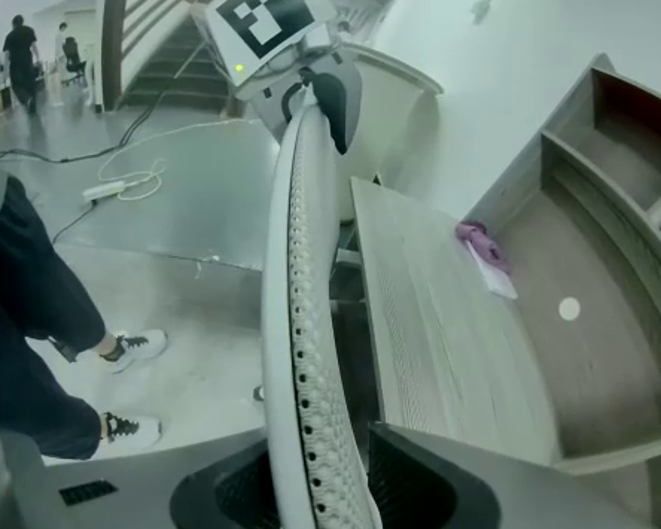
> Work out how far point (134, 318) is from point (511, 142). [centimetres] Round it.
159 centimetres
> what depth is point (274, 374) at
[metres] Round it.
0.07 metres
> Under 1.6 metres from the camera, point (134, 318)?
yes
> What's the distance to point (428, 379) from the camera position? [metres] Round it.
0.25 metres
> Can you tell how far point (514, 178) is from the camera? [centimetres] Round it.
47 centimetres
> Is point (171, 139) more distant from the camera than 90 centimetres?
yes
